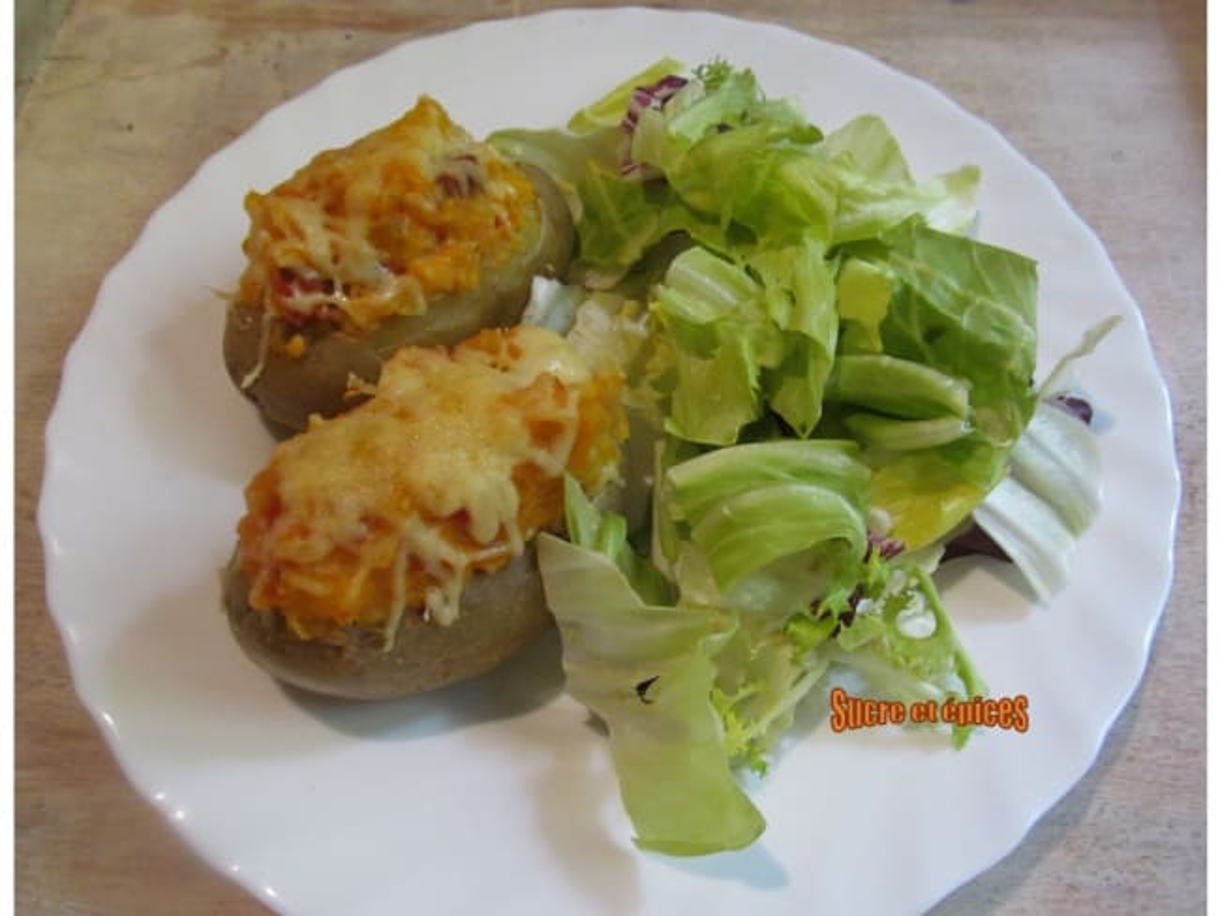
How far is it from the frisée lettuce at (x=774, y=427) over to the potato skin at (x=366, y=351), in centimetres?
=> Estimated: 9.7 centimetres.
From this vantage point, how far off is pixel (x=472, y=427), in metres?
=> Looks like 0.365 metres.
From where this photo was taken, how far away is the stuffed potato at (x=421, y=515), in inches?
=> It's 14.1 inches away.
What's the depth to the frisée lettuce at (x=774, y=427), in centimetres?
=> Estimated at 40.4 centimetres.
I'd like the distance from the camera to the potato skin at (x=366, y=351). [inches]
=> Looks like 15.8 inches.
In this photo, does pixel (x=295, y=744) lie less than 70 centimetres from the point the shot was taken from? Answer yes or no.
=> yes
